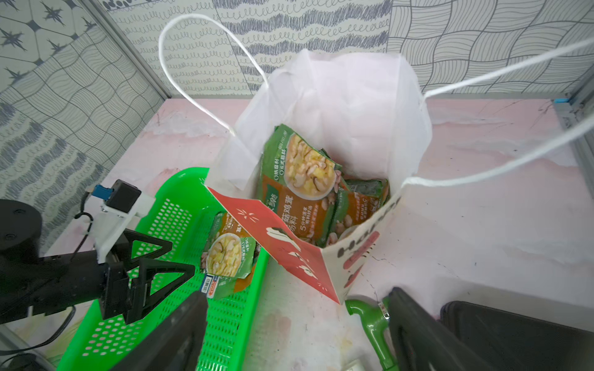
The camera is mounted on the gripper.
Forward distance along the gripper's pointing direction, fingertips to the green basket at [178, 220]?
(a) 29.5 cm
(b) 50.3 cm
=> a
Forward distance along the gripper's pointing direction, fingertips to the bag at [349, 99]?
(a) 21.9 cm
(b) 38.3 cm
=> a
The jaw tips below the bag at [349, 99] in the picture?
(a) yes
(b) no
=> a
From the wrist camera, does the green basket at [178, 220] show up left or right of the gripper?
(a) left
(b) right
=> a
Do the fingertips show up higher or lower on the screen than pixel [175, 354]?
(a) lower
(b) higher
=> b
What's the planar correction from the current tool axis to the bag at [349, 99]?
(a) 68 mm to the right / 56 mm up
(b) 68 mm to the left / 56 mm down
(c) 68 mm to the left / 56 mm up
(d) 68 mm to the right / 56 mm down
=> a
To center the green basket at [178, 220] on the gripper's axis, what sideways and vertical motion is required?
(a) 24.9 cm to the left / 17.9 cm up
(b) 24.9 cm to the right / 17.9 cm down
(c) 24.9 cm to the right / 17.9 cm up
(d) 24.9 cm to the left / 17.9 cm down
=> d
